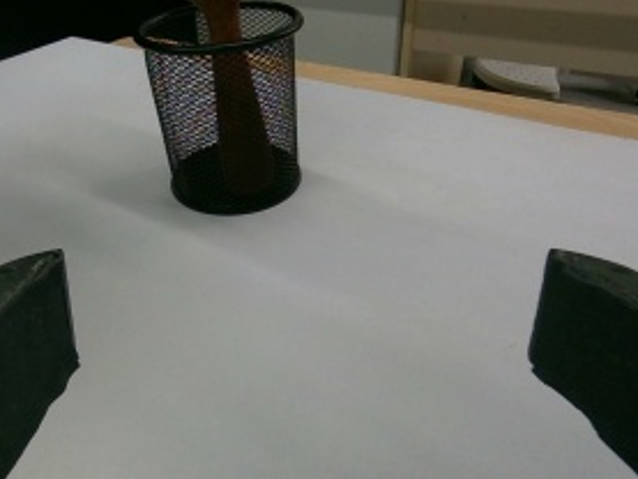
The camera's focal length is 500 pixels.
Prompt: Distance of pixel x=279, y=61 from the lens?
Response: around 25.4 centimetres

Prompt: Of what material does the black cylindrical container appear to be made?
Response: The container appears to be made of metal mesh.

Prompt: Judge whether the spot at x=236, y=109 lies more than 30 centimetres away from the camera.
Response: no

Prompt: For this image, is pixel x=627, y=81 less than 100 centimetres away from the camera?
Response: no

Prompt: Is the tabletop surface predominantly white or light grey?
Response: Yes, the surface is predominantly white or light grey.

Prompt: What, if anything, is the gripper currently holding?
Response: The gripper is not holding anything, as the space between its jaws is empty.

